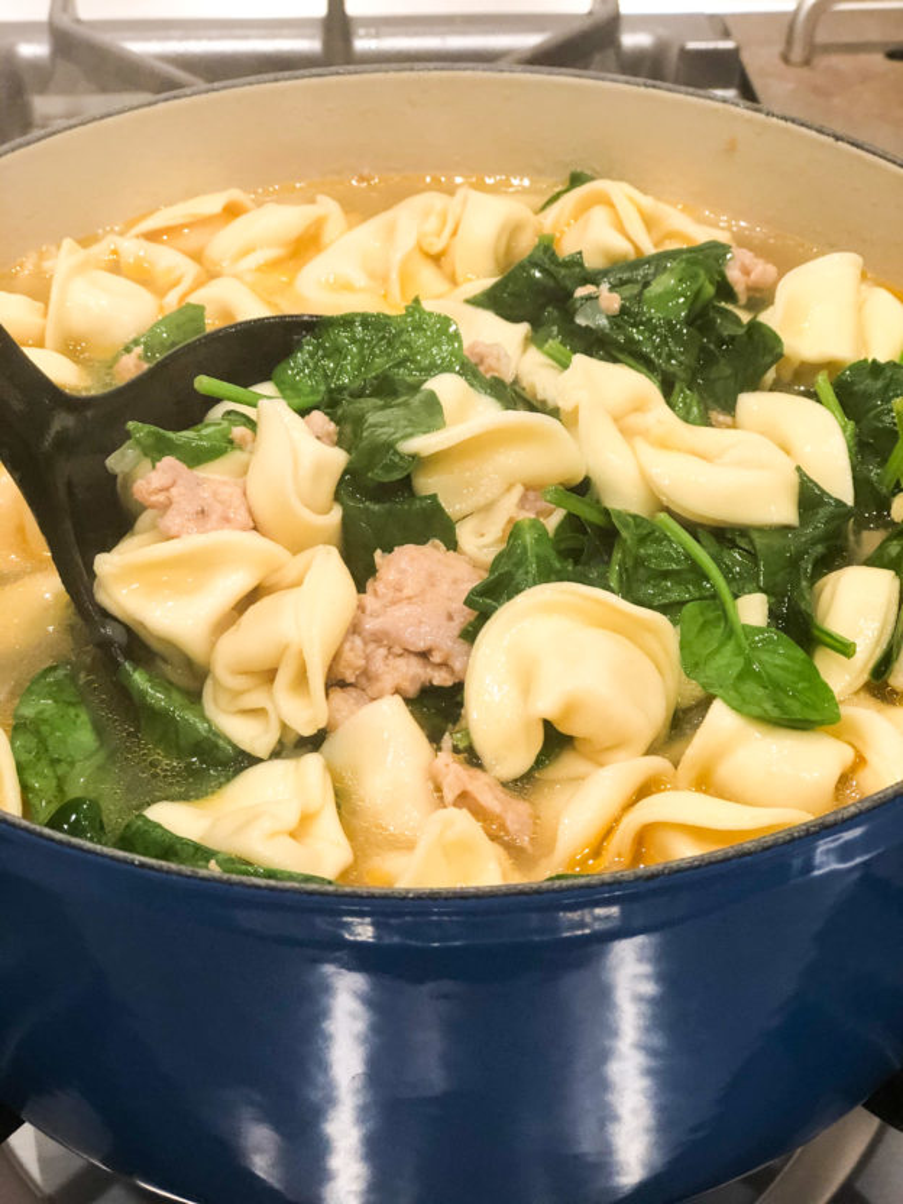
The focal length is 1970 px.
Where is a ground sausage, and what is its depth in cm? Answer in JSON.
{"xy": [408, 624], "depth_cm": 32.7}
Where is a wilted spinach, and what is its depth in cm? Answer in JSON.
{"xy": [747, 654], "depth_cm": 31.9}
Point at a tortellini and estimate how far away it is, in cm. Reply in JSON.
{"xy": [670, 455], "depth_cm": 35.6}
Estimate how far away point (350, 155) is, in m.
0.451
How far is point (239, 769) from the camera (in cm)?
32.2
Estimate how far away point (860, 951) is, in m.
0.271
